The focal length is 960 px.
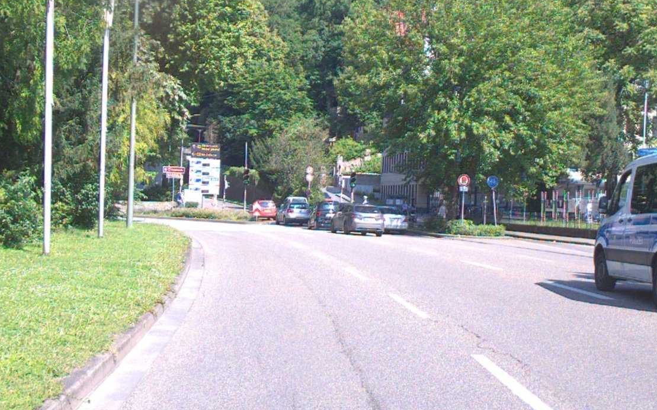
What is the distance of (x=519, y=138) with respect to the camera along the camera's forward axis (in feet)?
163

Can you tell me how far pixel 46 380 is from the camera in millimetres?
6971

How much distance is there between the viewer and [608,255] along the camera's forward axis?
17.2 meters

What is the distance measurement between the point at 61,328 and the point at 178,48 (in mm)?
72373

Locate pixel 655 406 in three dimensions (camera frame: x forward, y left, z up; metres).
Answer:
(7.26, -2.47, -1.45)

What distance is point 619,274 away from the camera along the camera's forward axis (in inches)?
659

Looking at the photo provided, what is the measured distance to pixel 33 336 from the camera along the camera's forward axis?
8.65 meters

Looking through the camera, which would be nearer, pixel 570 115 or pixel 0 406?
pixel 0 406

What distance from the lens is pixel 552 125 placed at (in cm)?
4899

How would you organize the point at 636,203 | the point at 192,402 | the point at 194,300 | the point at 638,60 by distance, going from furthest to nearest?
the point at 638,60 > the point at 636,203 > the point at 194,300 > the point at 192,402

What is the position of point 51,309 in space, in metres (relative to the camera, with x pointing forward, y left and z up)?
(10.57, 3.07, -1.10)

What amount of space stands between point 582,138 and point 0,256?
40299mm

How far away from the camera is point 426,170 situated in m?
56.5

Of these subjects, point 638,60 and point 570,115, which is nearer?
point 570,115

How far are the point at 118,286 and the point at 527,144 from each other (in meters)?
38.7

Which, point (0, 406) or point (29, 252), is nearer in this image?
point (0, 406)

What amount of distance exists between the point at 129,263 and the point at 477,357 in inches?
396

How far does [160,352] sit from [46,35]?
13.1 meters

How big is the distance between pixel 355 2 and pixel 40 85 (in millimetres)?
34008

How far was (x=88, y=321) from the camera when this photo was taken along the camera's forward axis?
979cm

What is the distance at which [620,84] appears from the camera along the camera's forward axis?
6251 centimetres

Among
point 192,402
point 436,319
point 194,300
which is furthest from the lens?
point 194,300

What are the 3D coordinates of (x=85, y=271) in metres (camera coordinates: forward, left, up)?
(15.72, 4.01, -1.05)
